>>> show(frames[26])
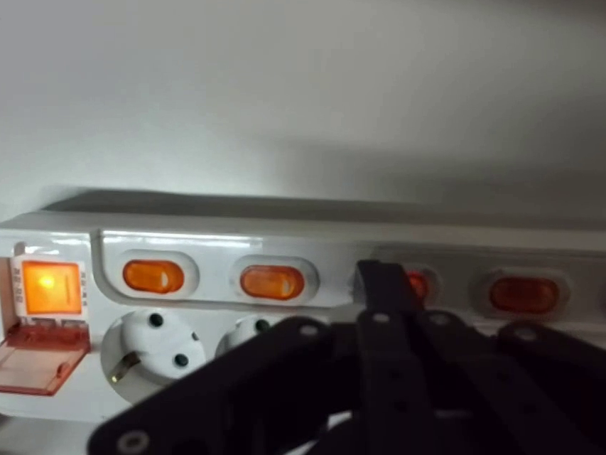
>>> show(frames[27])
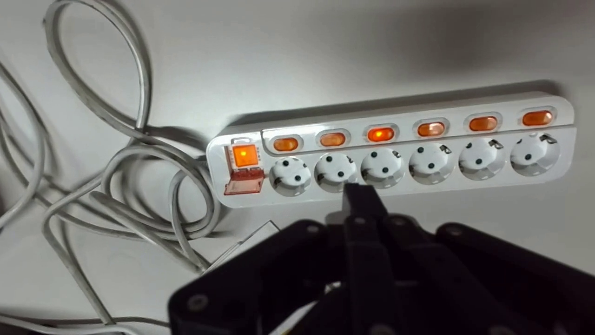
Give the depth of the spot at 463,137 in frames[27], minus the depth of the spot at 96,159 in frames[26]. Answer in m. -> 0.079 meters.
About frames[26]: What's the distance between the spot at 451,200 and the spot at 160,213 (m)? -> 0.119 meters.
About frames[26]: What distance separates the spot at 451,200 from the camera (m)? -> 0.207 meters.
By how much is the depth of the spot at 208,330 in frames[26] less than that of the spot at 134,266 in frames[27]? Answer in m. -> 0.230 meters.
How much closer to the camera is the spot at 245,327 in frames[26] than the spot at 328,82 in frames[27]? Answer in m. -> 0.130 meters.
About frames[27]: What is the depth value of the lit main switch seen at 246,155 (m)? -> 0.316 meters.
